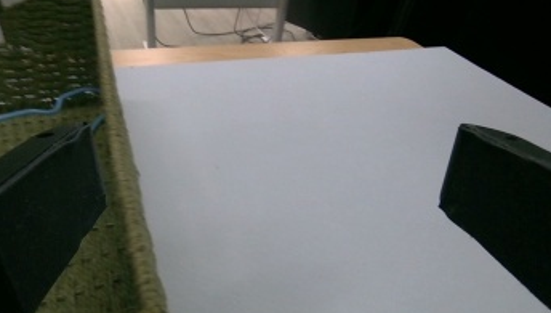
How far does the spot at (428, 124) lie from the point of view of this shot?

About 0.475 m.

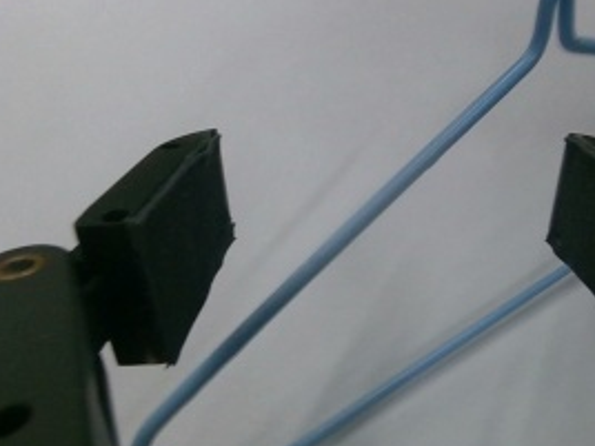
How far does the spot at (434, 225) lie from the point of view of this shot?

About 0.217 m.

